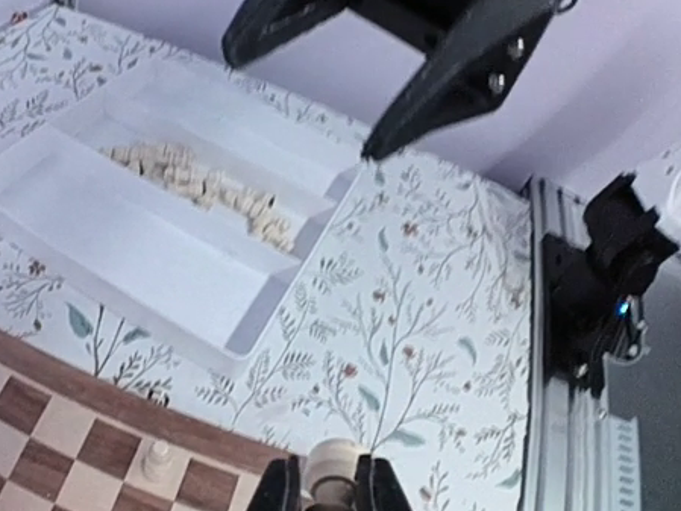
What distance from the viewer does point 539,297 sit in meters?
0.51

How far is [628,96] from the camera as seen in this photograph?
55.8cm

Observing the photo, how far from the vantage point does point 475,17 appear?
0.476 feet

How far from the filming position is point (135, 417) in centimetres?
28.4

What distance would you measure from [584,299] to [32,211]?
505 millimetres

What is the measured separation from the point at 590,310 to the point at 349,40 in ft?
1.32

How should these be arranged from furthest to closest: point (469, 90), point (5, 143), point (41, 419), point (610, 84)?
point (610, 84) → point (5, 143) → point (41, 419) → point (469, 90)

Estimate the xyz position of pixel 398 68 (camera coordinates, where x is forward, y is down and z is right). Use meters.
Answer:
(0.588, -0.222, 0.070)

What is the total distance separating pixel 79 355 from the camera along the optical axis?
319 millimetres

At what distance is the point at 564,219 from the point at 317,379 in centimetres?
41.3

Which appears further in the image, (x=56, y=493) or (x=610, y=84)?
(x=610, y=84)

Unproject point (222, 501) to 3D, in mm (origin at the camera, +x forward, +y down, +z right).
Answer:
(269, 142, -66)

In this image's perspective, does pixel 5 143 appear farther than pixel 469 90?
Yes

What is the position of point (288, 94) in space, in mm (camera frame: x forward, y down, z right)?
(604, -194, -62)

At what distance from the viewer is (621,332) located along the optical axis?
1.657 feet

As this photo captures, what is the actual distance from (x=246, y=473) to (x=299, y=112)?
42.1 centimetres

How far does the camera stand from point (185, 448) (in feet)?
0.93

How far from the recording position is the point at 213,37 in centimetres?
63.4

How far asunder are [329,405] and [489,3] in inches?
11.40

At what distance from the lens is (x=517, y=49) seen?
16.7 centimetres

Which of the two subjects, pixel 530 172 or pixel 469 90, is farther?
pixel 530 172

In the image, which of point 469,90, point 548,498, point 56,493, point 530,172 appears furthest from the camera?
point 530,172

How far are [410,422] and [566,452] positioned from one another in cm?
14.7
